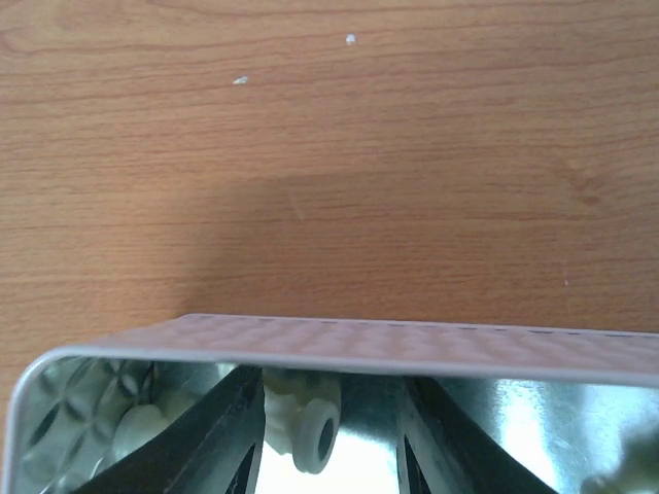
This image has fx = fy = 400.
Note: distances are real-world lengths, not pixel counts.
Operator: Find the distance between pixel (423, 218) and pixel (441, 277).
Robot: 1.7cm
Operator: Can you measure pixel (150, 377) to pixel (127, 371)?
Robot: 1.2cm
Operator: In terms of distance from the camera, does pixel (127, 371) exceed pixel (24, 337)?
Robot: no
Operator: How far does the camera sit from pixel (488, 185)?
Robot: 10.9cm
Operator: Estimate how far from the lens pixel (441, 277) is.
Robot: 11.0cm
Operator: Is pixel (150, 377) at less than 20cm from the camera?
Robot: yes
